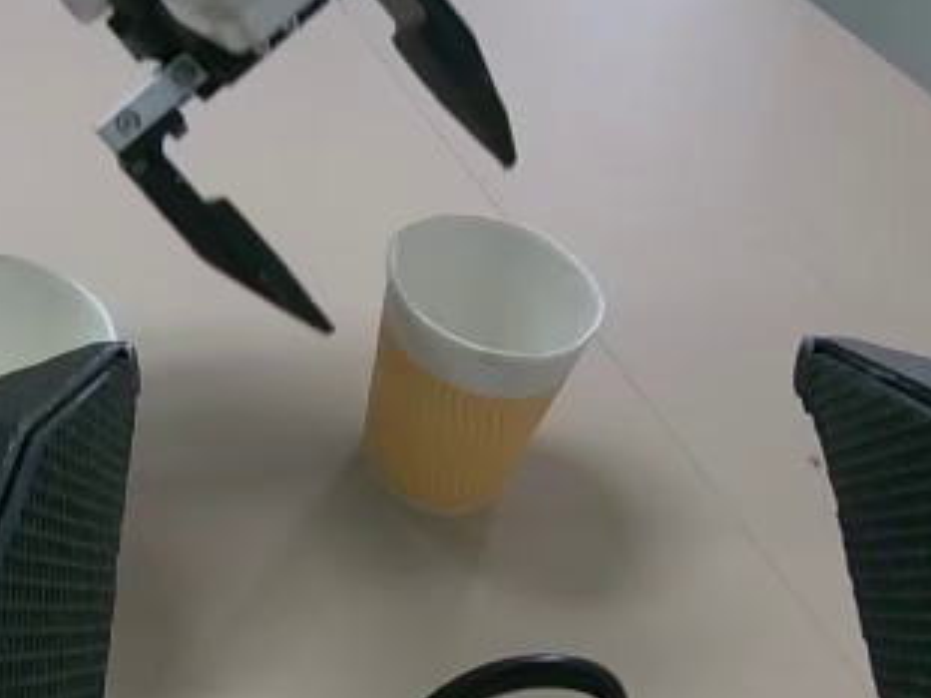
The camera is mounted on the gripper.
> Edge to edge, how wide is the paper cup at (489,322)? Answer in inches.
About 2.4 in
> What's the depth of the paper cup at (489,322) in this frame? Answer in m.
About 0.416 m
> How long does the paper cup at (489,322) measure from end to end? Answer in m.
About 0.099 m
